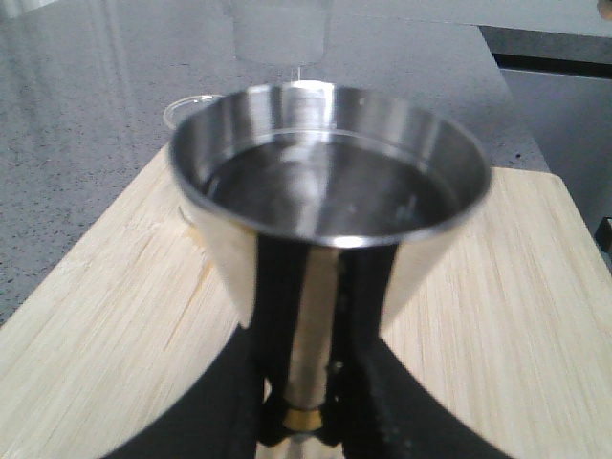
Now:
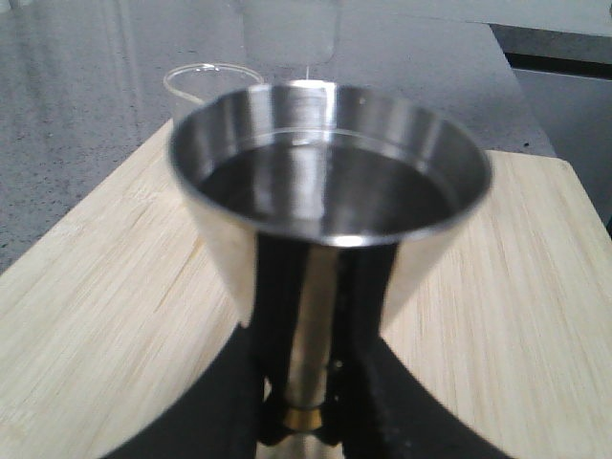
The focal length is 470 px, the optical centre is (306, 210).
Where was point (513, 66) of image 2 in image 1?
[502, 68]
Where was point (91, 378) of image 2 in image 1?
[106, 422]
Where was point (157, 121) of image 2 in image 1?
[154, 142]
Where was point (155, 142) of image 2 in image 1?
[154, 167]
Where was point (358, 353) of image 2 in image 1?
on the gripper
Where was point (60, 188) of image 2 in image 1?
[62, 217]
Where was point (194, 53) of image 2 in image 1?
[187, 65]
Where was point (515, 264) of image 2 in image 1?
[511, 287]
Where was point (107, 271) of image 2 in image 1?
[115, 308]
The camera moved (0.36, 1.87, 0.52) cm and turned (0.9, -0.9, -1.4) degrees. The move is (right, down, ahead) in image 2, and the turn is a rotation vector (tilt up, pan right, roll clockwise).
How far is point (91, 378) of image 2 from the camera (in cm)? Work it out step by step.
Same point in image 1: (106, 422)
Lens distortion: small
Corrected for the turn = (106, 422) rotated by (-0.9, 0.9, 1.4) degrees = (108, 425)
Parallax in y = 425 - 378 = 47 px
Pixels from centre = 425 - 210 = 215 px
Depth = (focal length · move down - pixels from centre · move ahead) / parallax = (470 · 1.87 - 215 · 0.52) / 47 = (878.9 - 111.8) / 47 = 767.1 / 47 = 16.3 cm
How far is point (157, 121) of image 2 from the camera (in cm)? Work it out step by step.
Same point in image 1: (154, 142)
Lens distortion: small
Corrected for the turn = (154, 142) rotated by (-0.9, 0.9, 1.4) degrees = (164, 146)
Parallax in y = 146 - 121 = 25 px
Pixels from centre = 146 - 210 = -64 px
Depth = (focal length · move down - pixels from centre · move ahead) / parallax = (470 · 1.87 - (-64) · 0.52) / 25 = (878.9 - (-33.28)) / 25 = 912.18 / 25 = 36.5 cm
